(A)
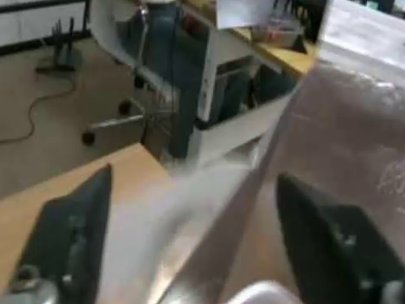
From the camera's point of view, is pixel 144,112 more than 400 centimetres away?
No.
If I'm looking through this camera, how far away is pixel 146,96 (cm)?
254.1 centimetres.
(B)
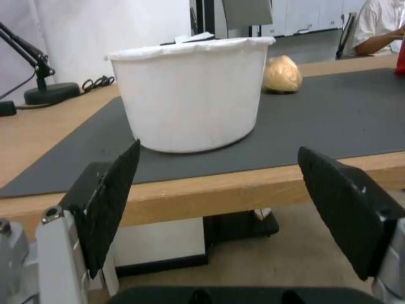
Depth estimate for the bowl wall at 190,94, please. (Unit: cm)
21.6 centimetres.
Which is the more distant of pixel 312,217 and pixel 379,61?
Pixel 312,217.
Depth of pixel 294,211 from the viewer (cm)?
136.9 centimetres.
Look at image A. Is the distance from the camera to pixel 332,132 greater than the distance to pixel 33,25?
No.
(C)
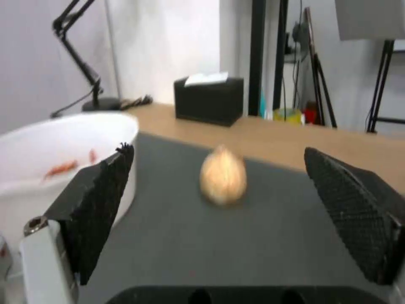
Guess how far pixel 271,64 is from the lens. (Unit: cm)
113.4 centimetres.
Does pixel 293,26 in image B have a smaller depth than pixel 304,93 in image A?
No.
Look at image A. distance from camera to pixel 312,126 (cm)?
30.2 centimetres.
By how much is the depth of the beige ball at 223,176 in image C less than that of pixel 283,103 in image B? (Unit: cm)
8.1 centimetres.
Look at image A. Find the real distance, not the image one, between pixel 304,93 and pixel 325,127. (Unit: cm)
2.6 centimetres.
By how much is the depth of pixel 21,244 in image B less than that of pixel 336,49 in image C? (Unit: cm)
223.7 centimetres.
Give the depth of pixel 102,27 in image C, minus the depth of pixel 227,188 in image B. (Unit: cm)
65.1 centimetres.
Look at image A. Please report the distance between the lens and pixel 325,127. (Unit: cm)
30.0 centimetres.
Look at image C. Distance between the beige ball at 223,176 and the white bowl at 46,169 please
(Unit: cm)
31.7 centimetres.
